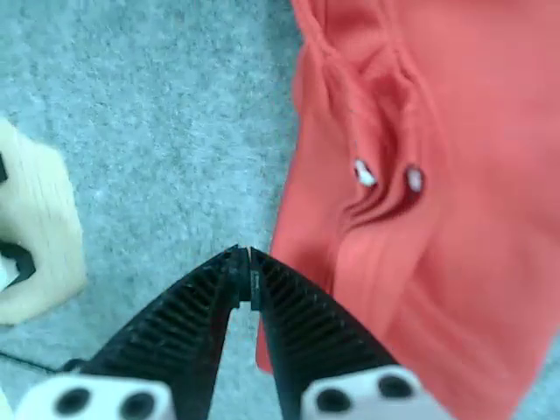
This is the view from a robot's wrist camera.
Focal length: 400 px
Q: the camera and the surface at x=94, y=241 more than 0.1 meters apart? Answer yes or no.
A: yes
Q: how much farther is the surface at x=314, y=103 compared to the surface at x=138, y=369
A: around 0.062 meters
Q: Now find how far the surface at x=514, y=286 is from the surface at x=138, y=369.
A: around 0.146 meters
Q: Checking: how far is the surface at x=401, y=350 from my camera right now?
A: around 0.170 meters
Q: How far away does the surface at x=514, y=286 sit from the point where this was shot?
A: around 0.160 meters
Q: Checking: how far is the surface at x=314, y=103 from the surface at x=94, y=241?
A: around 0.128 meters
